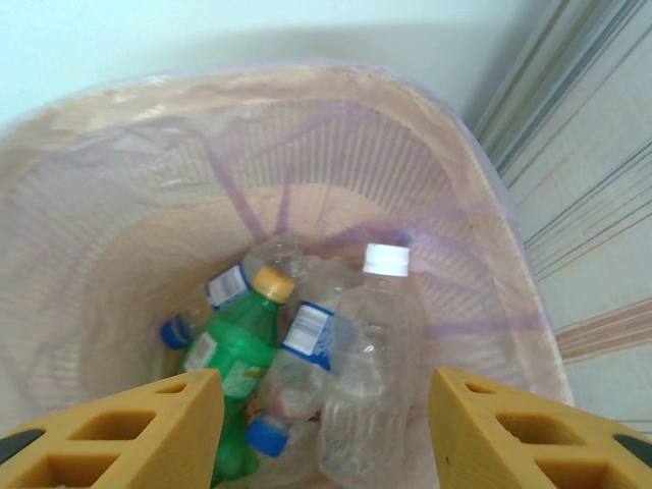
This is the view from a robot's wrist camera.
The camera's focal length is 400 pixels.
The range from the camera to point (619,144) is 32.8 centimetres.
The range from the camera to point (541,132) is 42.4 centimetres.
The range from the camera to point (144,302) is 34.3 centimetres.
